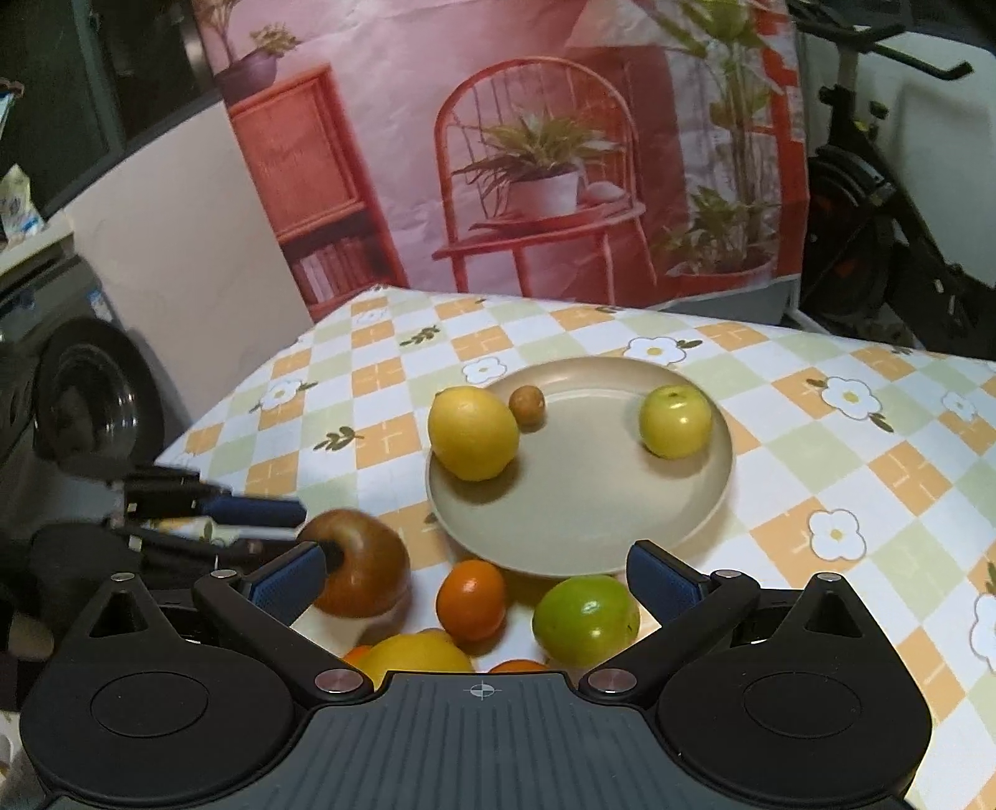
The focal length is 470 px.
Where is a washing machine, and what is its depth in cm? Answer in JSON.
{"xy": [88, 399], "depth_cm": 96.1}
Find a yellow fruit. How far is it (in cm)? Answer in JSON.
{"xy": [414, 658], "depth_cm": 16.4}
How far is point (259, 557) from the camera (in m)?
0.175
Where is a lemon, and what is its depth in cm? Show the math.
Position in the image: (474, 433)
Edges: (464, 386), (483, 481)
Span in pixels = √((483 − 464)² + (481 − 386)²) = 97 px
Actual span ≈ 6.1 cm
Depth = focal length × actual span ÷ span in pixels = 470 × 6.1 ÷ 97 = 29.6 cm
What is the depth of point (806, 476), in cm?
24.1
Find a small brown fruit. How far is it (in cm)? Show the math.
Position in the image: (528, 405)
Edges: (519, 387), (539, 428)
Span in pixels = √((539 − 519)² + (428 − 387)²) = 46 px
Actual span ≈ 3.3 cm
Depth = focal length × actual span ÷ span in pixels = 470 × 3.3 ÷ 46 = 33.7 cm
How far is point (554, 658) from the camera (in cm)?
18.9
